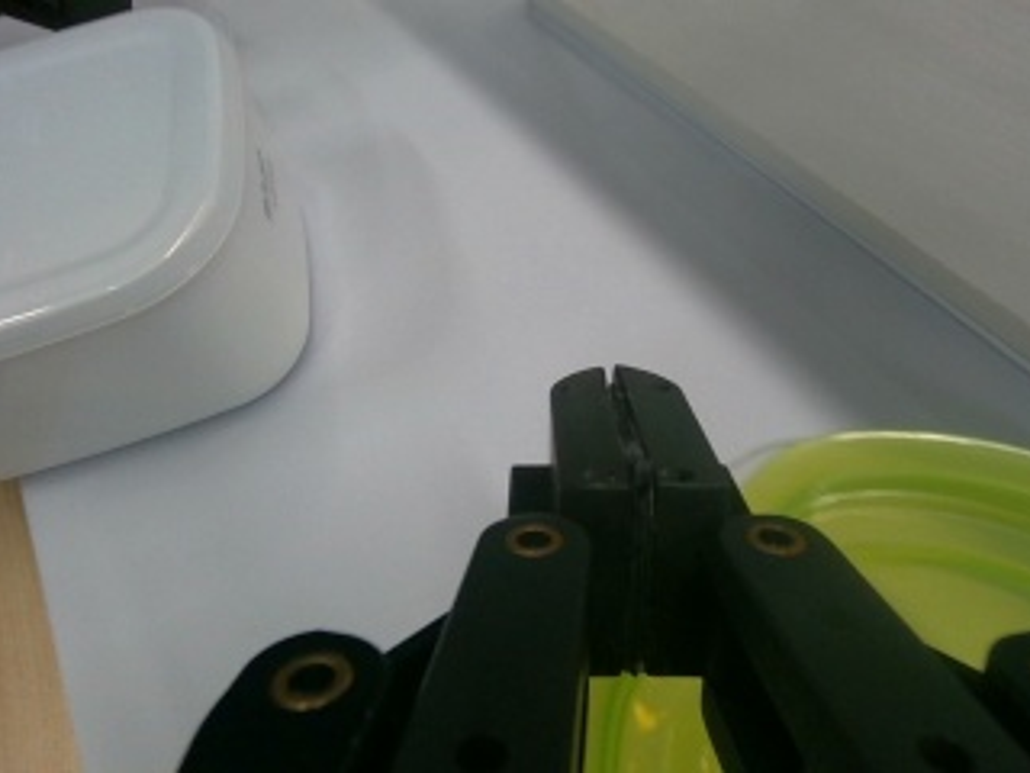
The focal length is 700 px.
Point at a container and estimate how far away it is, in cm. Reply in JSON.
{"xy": [62, 207], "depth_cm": 16.4}
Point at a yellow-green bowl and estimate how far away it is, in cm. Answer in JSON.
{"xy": [996, 545], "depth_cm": 14.2}
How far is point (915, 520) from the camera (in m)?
0.147
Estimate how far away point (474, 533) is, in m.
0.176
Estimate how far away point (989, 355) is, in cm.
18.0
